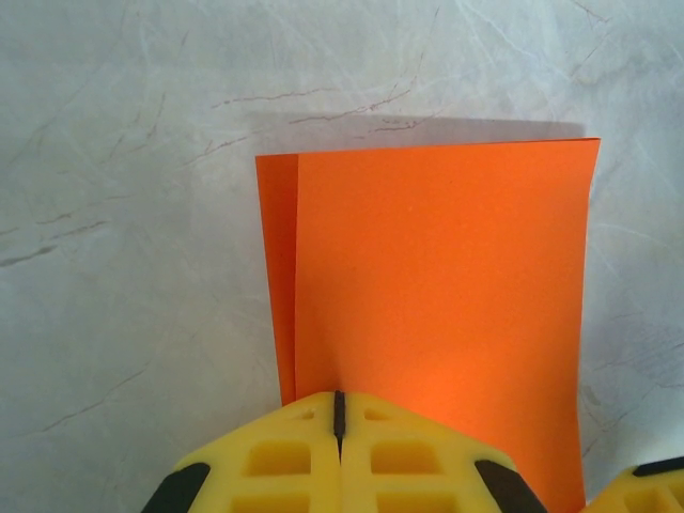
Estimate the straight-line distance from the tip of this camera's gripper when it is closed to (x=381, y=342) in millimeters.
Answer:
19

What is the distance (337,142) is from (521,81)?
0.055 meters

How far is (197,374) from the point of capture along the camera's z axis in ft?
0.255

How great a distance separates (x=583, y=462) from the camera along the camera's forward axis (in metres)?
0.148

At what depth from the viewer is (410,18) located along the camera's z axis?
8.7cm

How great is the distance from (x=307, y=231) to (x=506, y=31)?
0.070 meters

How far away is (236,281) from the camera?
0.257 feet

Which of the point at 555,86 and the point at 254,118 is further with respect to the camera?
the point at 555,86

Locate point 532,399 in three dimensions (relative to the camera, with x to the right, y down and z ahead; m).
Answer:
(0.059, 0.043, 0.126)

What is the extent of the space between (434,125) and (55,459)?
0.097 m

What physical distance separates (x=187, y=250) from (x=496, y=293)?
78mm

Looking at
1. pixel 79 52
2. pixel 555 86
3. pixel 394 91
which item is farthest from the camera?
pixel 555 86

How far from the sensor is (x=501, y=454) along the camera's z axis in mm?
65

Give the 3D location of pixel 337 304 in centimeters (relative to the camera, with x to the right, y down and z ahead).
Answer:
(0.0, 1.0, 8.8)

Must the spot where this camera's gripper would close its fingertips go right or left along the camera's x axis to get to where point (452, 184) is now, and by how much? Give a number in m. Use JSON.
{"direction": "right", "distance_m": 0.026}

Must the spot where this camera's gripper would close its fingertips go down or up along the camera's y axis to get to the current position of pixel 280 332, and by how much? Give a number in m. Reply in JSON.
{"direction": "up", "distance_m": 0.020}

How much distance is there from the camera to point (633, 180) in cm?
13.5

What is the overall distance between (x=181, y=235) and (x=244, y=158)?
1.8 centimetres

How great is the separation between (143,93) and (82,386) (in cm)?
4.9

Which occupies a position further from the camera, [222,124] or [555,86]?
[555,86]

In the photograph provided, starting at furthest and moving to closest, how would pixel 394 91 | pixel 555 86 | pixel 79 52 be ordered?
pixel 555 86
pixel 394 91
pixel 79 52

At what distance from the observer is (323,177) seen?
0.268 feet

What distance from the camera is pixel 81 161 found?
0.064 m

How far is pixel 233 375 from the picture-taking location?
0.081m

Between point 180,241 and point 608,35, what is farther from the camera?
point 608,35

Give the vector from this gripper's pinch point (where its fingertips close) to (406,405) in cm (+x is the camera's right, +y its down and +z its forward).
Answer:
(1.6, 0.1, 1.0)

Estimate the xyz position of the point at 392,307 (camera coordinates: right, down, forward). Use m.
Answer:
(0.013, 0.011, 0.095)
